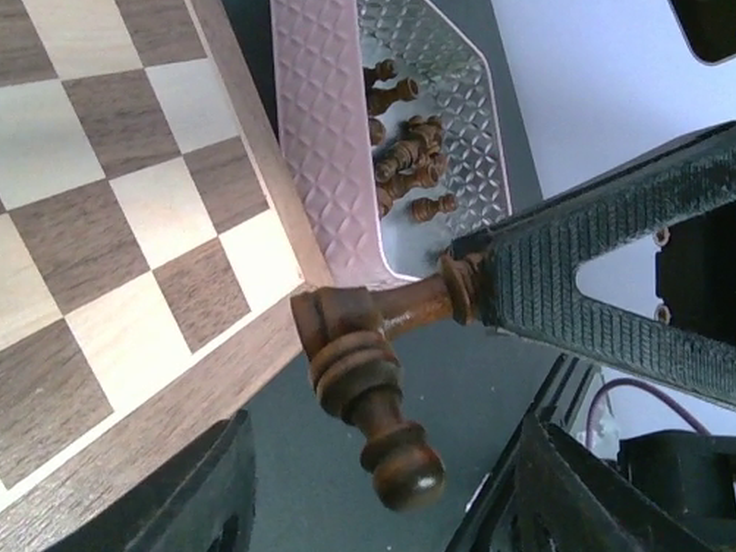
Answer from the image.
Input: So how far away from us is the point at (227,508) in this picture? Use centimeters.
Output: About 8.1 centimetres.
Input: What's the z-distance of the point at (30,135) from the camera? Use centimeters.
Output: About 15.1 centimetres.
Input: Of the point at (98,412) and the point at (597,128), which has the smaller depth?
Output: The point at (98,412).
